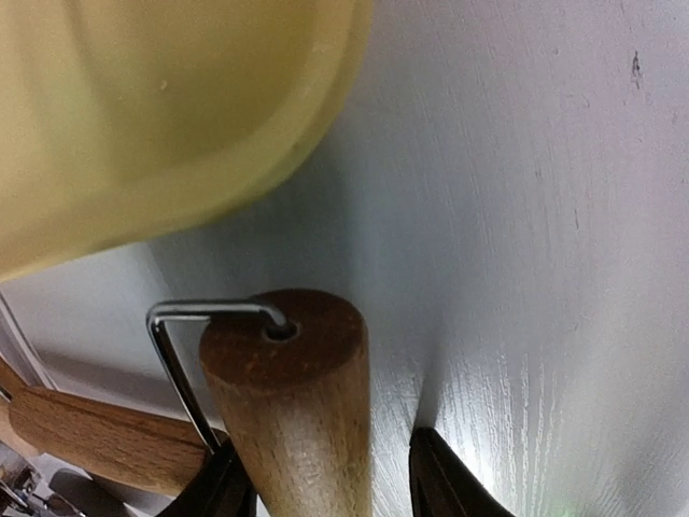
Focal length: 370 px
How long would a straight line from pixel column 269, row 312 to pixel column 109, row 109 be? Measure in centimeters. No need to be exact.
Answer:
5
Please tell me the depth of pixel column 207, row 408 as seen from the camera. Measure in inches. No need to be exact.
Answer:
4
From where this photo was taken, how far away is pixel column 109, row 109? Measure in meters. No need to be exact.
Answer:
0.06
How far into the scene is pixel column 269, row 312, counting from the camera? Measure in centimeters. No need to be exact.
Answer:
7
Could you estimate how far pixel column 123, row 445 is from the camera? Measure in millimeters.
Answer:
88
